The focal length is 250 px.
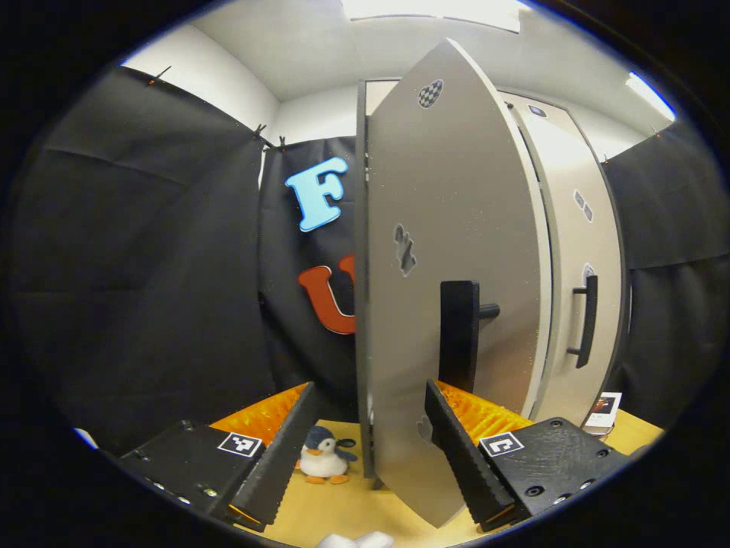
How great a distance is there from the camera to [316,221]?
95.1 cm

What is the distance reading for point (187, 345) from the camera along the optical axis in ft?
1.909

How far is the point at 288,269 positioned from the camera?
0.956 meters

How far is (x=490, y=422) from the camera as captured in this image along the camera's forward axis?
82mm

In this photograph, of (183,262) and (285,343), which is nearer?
(183,262)

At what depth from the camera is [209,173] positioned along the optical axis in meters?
0.656

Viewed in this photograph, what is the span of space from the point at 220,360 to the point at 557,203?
956 mm

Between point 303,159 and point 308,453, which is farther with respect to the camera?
point 303,159

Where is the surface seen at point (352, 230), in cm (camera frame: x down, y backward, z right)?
(-18.9, -94.2, -5.0)

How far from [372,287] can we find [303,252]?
681 millimetres

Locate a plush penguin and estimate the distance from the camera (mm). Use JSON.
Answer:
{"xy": [323, 457], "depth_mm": 445}

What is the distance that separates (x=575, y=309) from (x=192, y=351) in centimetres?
90.4

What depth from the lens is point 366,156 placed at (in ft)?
1.167

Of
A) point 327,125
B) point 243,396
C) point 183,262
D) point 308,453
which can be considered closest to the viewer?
point 308,453

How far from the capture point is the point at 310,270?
95.0 centimetres

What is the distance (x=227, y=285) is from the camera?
76.8 centimetres

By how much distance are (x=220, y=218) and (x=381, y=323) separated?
736 millimetres

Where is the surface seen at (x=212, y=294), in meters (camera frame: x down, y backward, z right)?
(0.075, -0.702, -0.507)
